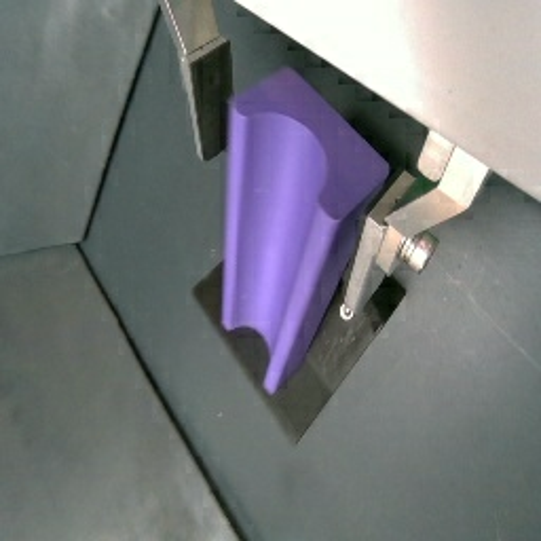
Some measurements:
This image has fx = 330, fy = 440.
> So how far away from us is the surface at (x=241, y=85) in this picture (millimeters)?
Close to 270 millimeters.
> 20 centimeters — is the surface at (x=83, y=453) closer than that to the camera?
No.
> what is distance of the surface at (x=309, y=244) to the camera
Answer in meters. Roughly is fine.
Roughly 0.13 meters from the viewpoint.
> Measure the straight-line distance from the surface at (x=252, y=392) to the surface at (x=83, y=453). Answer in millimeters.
About 180 millimeters apart.
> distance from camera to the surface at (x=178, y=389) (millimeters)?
Maybe 338 millimeters.
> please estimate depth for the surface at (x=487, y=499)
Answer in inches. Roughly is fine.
Looks like 8 inches.
